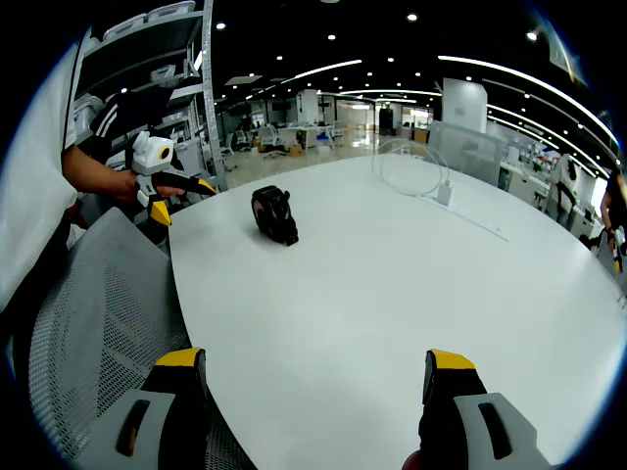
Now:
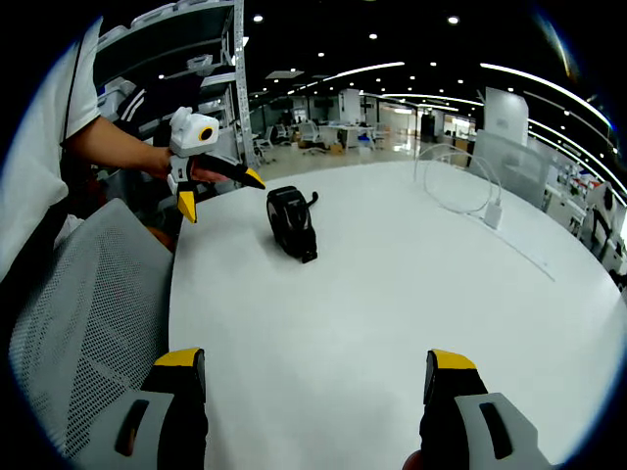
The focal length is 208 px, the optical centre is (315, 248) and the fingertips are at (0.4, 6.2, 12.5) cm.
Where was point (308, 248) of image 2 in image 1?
[291, 233]
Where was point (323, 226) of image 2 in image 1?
[298, 218]
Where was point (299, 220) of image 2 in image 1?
[282, 211]
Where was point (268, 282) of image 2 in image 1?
[258, 266]
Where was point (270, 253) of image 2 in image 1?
[257, 241]
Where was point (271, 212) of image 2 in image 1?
[257, 208]
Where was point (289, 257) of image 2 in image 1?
[275, 242]
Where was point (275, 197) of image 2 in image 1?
[261, 195]
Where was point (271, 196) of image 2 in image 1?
[257, 195]
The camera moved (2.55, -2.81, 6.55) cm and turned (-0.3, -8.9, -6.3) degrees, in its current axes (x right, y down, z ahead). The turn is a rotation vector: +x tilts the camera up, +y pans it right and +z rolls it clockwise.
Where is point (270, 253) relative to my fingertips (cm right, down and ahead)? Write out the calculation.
Match in image 1: (257, 241)
Lens distortion: small
Corrected for the turn = (257, 241) rotated by (0.3, 8.9, 6.3) degrees = (292, 236)
Shift in x = 292 - 270 = 22 px
Pixels from centre = 292 - 315 = -23 px
Depth = (focal length * move right - pixels from centre * move ahead) / shift = (208 * 2.55 - (-23) * 6.55) / 22 = (530.4 - (-150.65)) / 22 = 681.05 / 22 = 31.0 cm
Right of the camera = (x - centre x) * depth / focal length = (270 - 315) * 31.0 / 208 = -6.7 cm
Down from the camera = (y - centre y) * depth / focal length = (253 - 248) * 31.0 / 208 = 0.7 cm
From the fingertips = (right, down, depth) - fingertips = (-6.7, 0.7, 31.0) - (0.4, 6.2, 12.5) = (-7.1, -5.5, 18.5) cm
Is that point where the fingertips would close? no
